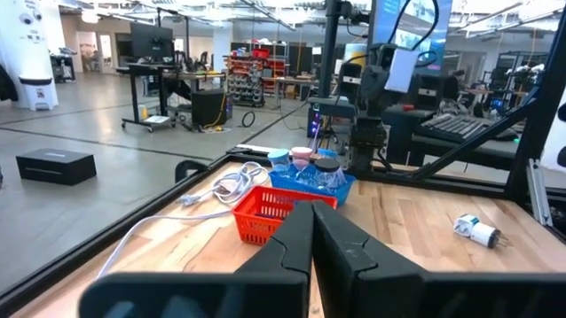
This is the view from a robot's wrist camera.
the point at x=78, y=153 camera range: 2.608 meters
lens-to-point at x=499, y=240 distance: 0.504 meters
real distance the point at x=79, y=126 to the point at x=428, y=297: 5.005 meters
the point at x=334, y=96 camera range: 1.180 meters
the point at x=79, y=126 range from camera: 4.075 meters
